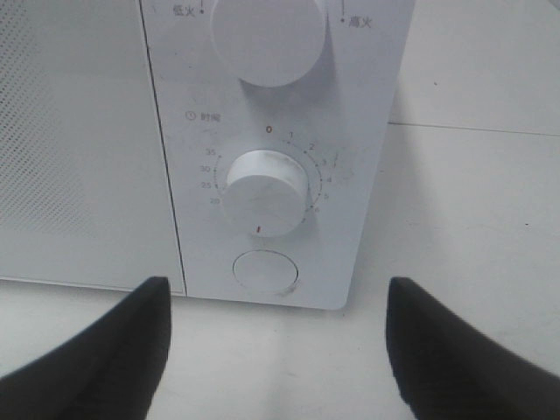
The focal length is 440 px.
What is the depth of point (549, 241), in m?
0.34
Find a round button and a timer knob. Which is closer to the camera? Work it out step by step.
Round button: pixel (264, 271), depth ≈ 23.8 cm
Timer knob: pixel (264, 190), depth ≈ 18.1 cm
Comparison: 18.1 < 23.8
Closer: timer knob
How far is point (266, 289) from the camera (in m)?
0.25
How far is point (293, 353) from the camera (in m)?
0.25
